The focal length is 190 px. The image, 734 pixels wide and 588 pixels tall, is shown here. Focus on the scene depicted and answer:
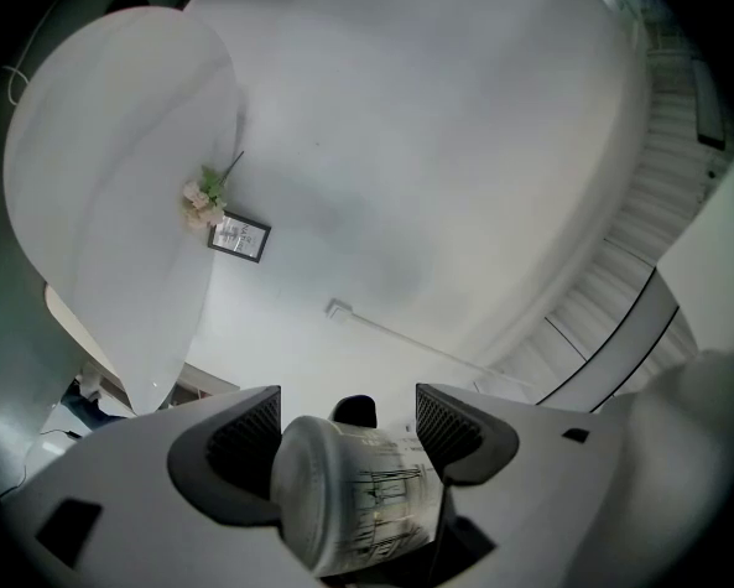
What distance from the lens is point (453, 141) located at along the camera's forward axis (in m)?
0.776

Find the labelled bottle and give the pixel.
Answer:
(357, 498)

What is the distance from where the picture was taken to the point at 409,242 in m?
1.025

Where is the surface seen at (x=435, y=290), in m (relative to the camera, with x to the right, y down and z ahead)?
(0.454, -0.025, 1.208)

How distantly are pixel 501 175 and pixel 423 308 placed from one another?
3.510 feet

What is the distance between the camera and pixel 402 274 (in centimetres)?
111.2

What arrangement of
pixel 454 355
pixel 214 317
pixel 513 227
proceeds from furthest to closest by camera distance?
pixel 454 355
pixel 513 227
pixel 214 317

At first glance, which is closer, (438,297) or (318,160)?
(318,160)

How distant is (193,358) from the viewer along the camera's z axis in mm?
969

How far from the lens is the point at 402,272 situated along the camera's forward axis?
1.109 meters

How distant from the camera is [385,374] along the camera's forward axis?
1493 mm

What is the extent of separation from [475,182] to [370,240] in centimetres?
75.3

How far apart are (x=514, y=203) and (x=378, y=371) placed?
164.6 cm

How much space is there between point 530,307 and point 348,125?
204.9 cm

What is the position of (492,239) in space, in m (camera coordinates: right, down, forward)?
(0.855, -0.372, 1.123)

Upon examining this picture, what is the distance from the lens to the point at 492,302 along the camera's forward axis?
4.447 ft

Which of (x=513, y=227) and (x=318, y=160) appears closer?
(x=318, y=160)

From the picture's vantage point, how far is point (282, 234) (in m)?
0.739
